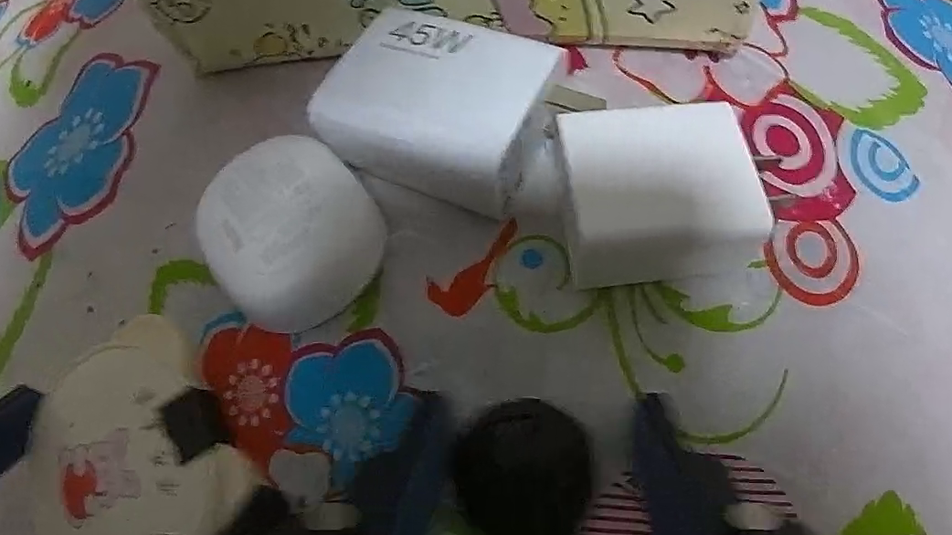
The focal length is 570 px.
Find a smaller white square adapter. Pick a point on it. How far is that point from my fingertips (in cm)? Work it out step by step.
Where the fingertips would meet: pixel (545, 423), depth: about 12.9 cm
Smaller white square adapter: pixel (663, 189), depth: about 12.2 cm
Forward = object depth - fingertip depth = 12.2 - 12.9 = -0.7 cm
Right of the fingertips: about 2.6 cm
Down from the fingertips: about -5.4 cm
Distance = sqrt(forward^2 + right^2 + down^2) = sqrt((-0.7)^2 + 2.6^2 + (-5.4)^2) = 6.0 cm
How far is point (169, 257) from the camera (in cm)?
14.1
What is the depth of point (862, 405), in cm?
12.5
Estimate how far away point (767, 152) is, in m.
0.156
